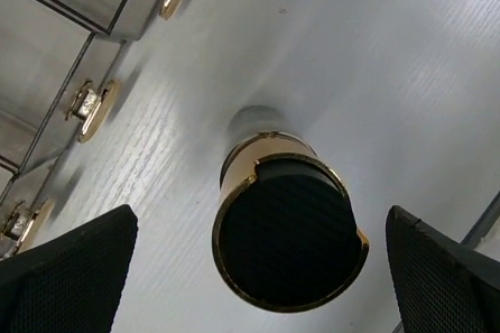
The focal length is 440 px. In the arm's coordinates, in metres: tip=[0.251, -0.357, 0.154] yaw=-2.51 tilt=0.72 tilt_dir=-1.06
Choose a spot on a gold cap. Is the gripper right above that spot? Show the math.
Gold cap: at (287, 239)
Where the gripper would land: (257, 212)
Error right in the picture ≈ 0.006 m
Error up in the picture ≈ 0.002 m
Picture right, in the arm's axes = (cos(yaw), sin(yaw)) = (cos(-2.51), sin(-2.51)) = (-0.807, -0.590)
Picture up, in the arm's axes = (-sin(yaw), cos(yaw)) = (0.590, -0.807)
Move = error right * picture right + error up * picture up = 0.006 * (-0.807, -0.590) + 0.002 * (0.590, -0.807) = (-0.004, -0.005) m
New position = tip + move = (0.251, -0.357) + (-0.004, -0.005) = (0.247, -0.362) m
Length of the move = sqrt((-0.004)^2 + (-0.005)^2) = 0.006 m
Lined up (within 0.02 m)? 0.006 < 0.02, so yes
